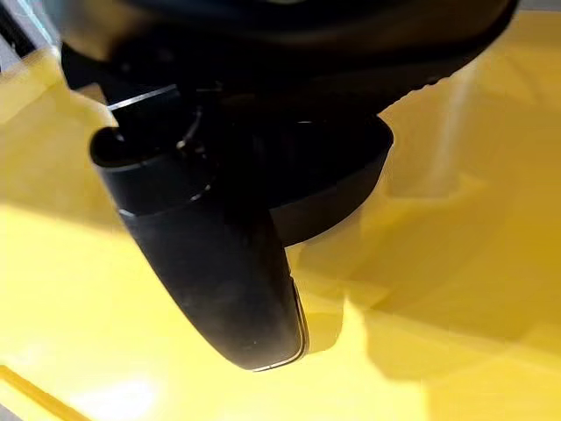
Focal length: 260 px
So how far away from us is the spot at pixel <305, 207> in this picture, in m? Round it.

0.14 metres.

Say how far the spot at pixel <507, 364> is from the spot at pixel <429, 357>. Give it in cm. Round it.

4 centimetres.

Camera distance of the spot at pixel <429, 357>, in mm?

132 millimetres.

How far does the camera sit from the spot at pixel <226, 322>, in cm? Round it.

7 centimetres.

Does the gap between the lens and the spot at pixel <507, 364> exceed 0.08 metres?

Yep.

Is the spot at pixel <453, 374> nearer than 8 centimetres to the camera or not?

Nope.

